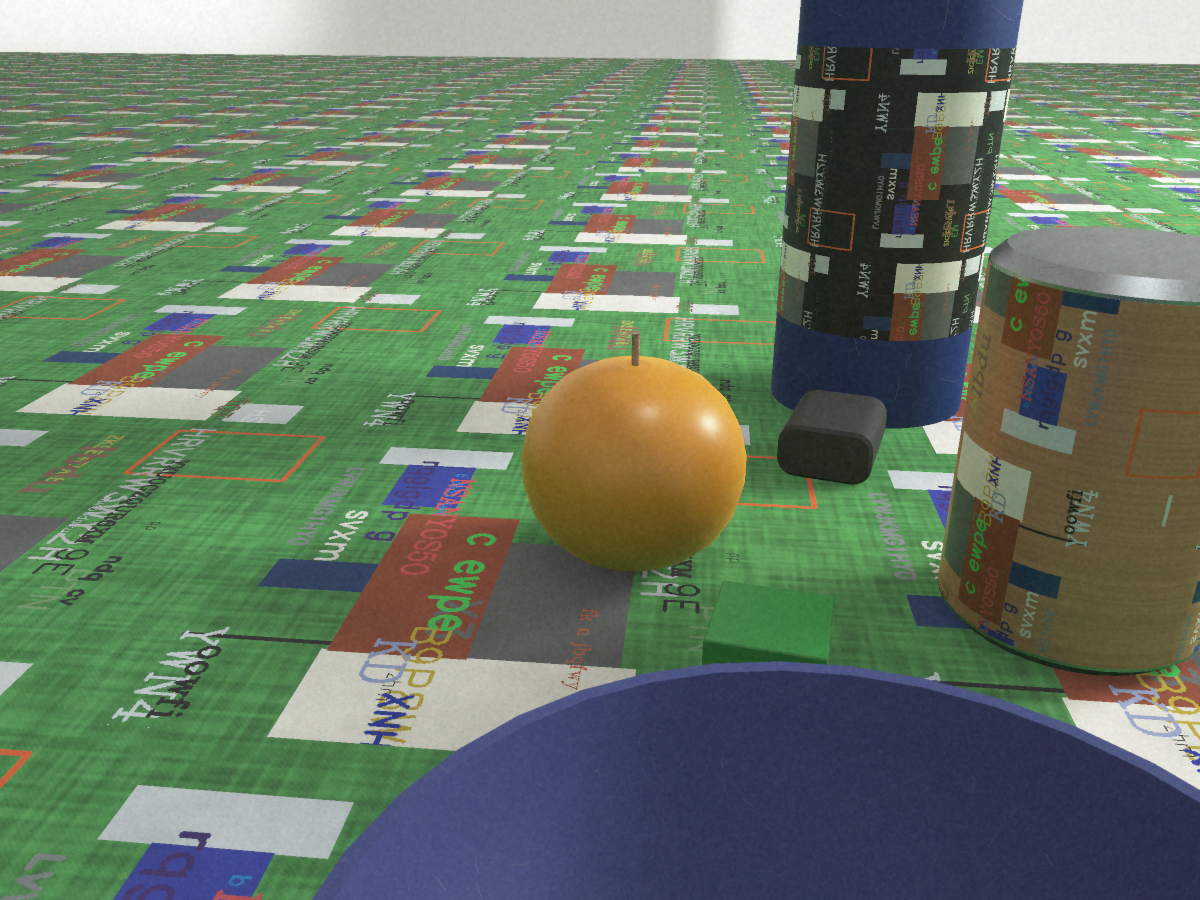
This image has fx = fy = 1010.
Prompt: What is the distance between the camera and the plug located at (832, 437) in centimetres? Use a full sentence.
Response: Looking through the camera, the plug located at (832, 437) is about 38.4 cm away.

Prompt: Quick sanity check: the can located at (1082, 453) more than 40 cm out from the camera? (Y/N)
Response: N

Prompt: Can you tell how far the point at (469, 728) is from the camera in centimetres? Use a full sentence.
Response: In camera coordinates, the point at (469, 728) has a depth of 25.5 cm.

Prompt: How far do you reckon the point at (1150, 298) is from the can located at (1082, 453) in centimetres? Use a full sentence.
Response: The Euclidean distance from the point at (1150, 298) to the can located at (1082, 453) measures 4.1 cm.

Prompt: Find the depth of the point at (527, 546). Report lengths in centimetres. Use a full sentence.
Response: The z-distance from the camera to the point at (527, 546) is 34.3 cm.

Prompt: Hey, which is nearer the camera, the point at (712, 422) or the point at (1150, 298)? Use a full sentence.
Response: When the point at (712, 422) and the point at (1150, 298) are compared by distance to the camera, the closer is the point at (1150, 298).

